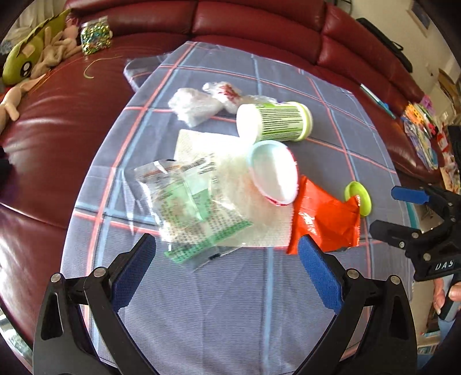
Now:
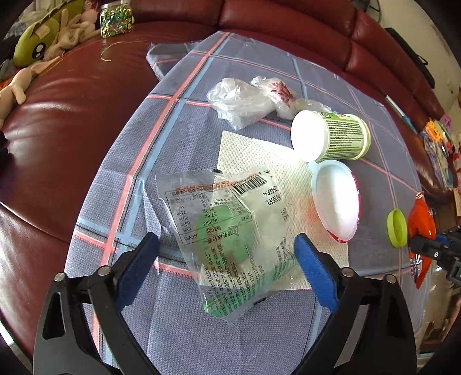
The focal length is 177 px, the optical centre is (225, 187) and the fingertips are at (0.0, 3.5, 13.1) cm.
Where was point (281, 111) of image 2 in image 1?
[228, 108]
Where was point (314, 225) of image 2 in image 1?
[256, 193]
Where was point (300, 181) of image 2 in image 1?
[243, 161]
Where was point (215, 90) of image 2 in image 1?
[173, 98]
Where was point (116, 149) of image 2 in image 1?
[103, 150]
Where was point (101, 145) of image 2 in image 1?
[90, 149]
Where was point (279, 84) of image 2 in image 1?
[225, 86]
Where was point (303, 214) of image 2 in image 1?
[245, 186]
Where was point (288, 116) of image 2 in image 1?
[235, 111]
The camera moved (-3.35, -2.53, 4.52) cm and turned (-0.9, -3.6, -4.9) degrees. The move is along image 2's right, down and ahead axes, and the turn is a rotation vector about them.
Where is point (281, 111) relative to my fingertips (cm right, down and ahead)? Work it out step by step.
In image 1: (228, 108)
Lens distortion: too large to triangulate
Estimated depth ≈ 17.4 cm
Right of the camera ≈ 6.1 cm
Down from the camera ≈ -8.3 cm
Offset = (right, down, depth) − fingertips = (6.1, -8.3, 17.4) − (0.0, 3.5, 13.1) = (6.1, -11.8, 4.3) cm
Between the fingers? no
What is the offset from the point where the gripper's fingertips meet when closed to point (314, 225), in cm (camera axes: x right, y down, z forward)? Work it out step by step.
In image 1: (256, 193)
Lens distortion: too large to triangulate
Estimated depth ≈ 14.0 cm
Right of the camera ≈ 7.9 cm
Down from the camera ≈ 3.3 cm
Offset = (right, down, depth) − fingertips = (7.9, 3.3, 14.0) − (0.0, 3.5, 13.1) = (7.9, -0.2, 0.9) cm
Between the fingers? no
